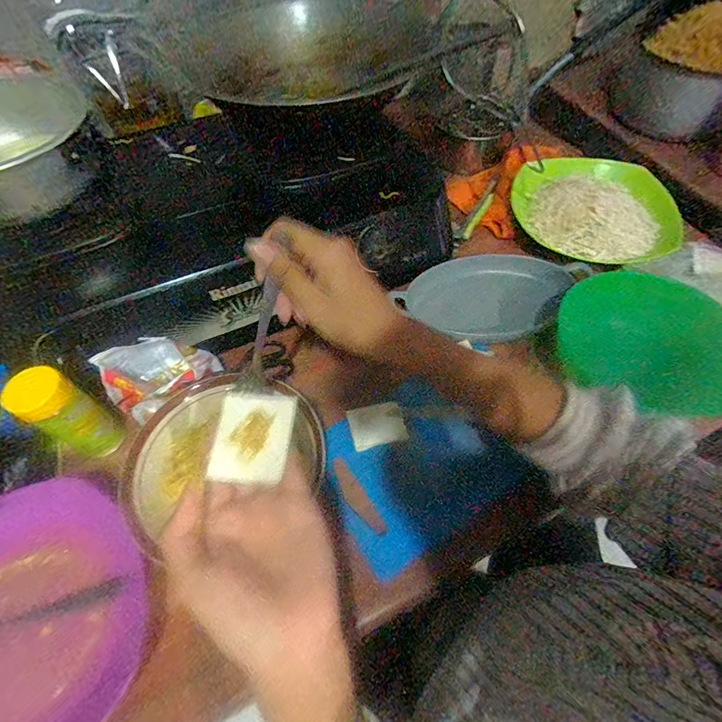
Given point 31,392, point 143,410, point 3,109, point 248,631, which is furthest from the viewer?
point 3,109

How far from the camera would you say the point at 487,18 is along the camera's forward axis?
64.4cm

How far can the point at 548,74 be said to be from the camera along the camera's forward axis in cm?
75.5

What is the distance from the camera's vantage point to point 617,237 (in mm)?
519

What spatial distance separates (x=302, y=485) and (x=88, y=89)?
2.112 feet

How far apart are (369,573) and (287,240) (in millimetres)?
287

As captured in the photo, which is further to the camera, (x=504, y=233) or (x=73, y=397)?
(x=504, y=233)

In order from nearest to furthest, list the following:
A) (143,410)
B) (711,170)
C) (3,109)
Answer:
(143,410) < (3,109) < (711,170)

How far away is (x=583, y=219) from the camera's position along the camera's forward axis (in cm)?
53.2

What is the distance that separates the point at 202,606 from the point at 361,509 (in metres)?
0.199

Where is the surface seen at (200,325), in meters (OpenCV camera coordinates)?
(-0.177, -0.039, 0.431)

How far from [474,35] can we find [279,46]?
336 mm

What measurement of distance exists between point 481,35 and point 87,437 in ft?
2.643

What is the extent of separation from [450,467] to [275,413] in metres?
0.187

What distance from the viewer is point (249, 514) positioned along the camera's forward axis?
23.5 centimetres

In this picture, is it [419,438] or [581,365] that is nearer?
[419,438]

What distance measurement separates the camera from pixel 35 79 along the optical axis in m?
0.467

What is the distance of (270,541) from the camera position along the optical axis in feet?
0.734

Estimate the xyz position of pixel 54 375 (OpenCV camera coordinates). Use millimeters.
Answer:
(-266, 13, 339)

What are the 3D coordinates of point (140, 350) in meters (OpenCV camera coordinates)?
(-0.235, -0.011, 0.415)

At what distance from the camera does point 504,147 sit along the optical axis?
627mm

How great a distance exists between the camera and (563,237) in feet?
1.751

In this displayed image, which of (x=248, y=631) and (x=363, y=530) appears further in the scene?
(x=363, y=530)
